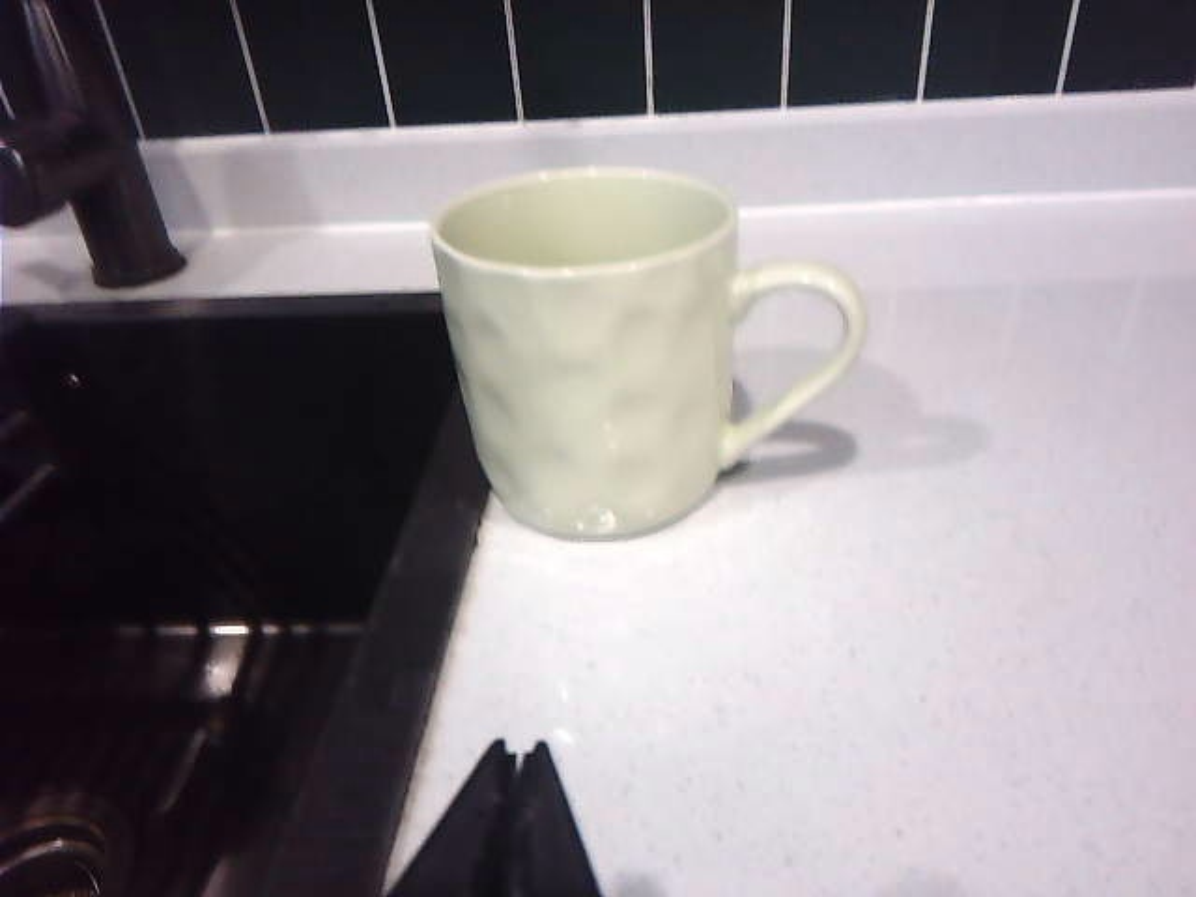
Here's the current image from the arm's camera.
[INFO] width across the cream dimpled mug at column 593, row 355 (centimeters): 12
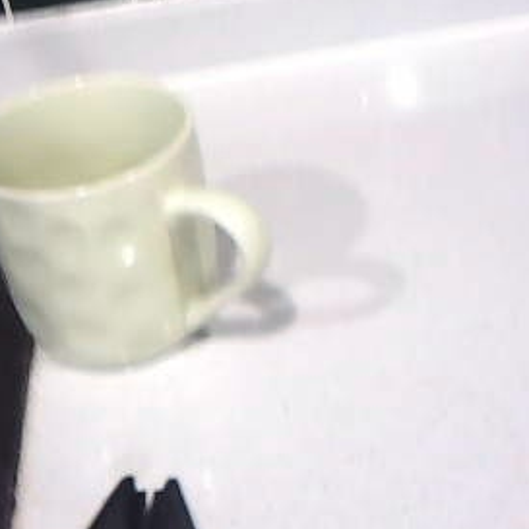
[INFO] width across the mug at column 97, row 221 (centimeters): 9
